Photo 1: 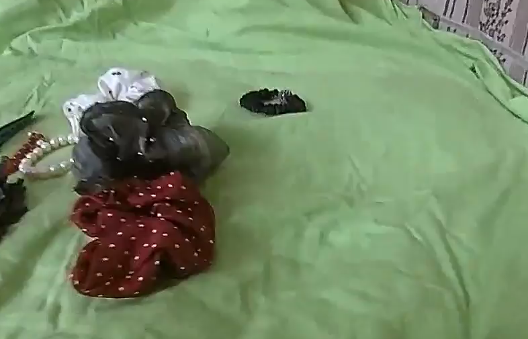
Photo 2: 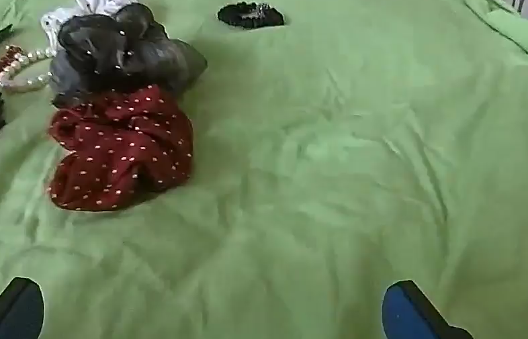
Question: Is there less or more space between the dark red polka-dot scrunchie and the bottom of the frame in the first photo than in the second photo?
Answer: Less

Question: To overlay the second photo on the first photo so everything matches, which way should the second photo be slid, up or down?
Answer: Down

